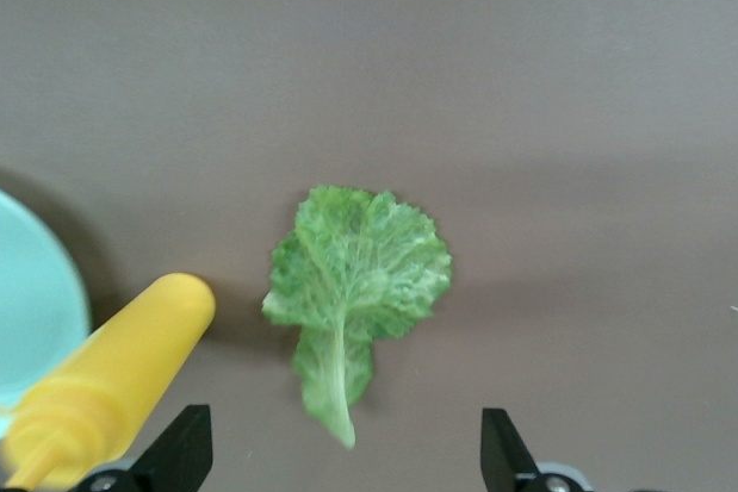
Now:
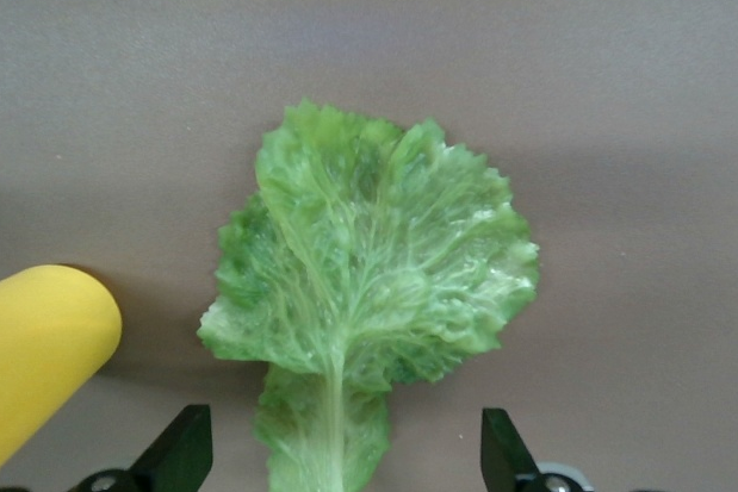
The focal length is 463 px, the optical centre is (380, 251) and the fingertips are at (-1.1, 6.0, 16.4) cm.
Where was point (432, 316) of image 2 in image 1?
[391, 297]
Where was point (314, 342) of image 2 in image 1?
[327, 313]
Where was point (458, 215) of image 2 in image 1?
[405, 240]
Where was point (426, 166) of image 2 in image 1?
[385, 215]
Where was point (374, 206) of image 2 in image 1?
[359, 236]
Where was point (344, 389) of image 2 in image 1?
[344, 339]
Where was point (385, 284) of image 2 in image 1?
[365, 279]
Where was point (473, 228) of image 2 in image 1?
[414, 247]
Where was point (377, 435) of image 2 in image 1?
[364, 369]
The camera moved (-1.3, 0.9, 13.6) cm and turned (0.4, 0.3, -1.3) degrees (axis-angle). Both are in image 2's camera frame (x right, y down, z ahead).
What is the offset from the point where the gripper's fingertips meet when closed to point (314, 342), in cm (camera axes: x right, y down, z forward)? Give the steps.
Same point in image 1: (327, 313)
Lens distortion: small
Corrected for the turn = (327, 313) rotated by (-0.4, -0.3, 1.3) degrees = (323, 315)
Disparity in y = 315 − 342 = -27 px
Pixels from centre = 315 − 251 = 64 px
Depth = (focal length × move down − pixels from centre × move ahead) / disparity = (463 × 0.9 − 64 × 13.6) / (-27) = (416.7 − 870.4) / (-27) = -453.7 / (-27) = 16.8 cm
Right of the camera = (x − centre x) × depth / focal length = (314 − 380) × 16.8 / 463 = -2.4 cm
Down from the camera = (y − centre y) × depth / focal length = (342 − 251) × 16.8 / 463 = 3.3 cm
From the fingertips = (right, down, depth) − fingertips = (-2.4, 3.3, 16.8) − (-1.1, 6.0, 16.4) = (-1.3, -2.7, 0.4) cm
Would closing now pinch that exact spot? no
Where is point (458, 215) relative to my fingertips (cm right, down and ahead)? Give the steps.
Same point in image 1: (405, 240)
Lens distortion: small
Corrected for the turn = (405, 240) rotated by (-0.4, -0.3, 1.3) degrees = (403, 244)
Disparity in x = 403 − 458 = -55 px
Pixels from centre = 403 − 380 = 23 px
Depth = (focal length × move right − pixels from centre × move ahead) / disparity = (463 × (-1.3) − 23 × 13.6) / (-55) = (-601.9 − 312.8) / (-55) = -914.7 / (-55) = 16.6 cm
Right of the camera = (x − centre x) × depth / focal length = (458 − 380) × 16.6 / 463 = 2.8 cm
Down from the camera = (y − centre y) × depth / focal length = (215 − 251) × 16.6 / 463 = -1.3 cm
From the fingertips = (right, down, depth) − fingertips = (2.8, -1.3, 16.6) − (-1.1, 6.0, 16.4) = (3.9, -7.3, 0.2) cm
Would closing now pinch that exact spot? no
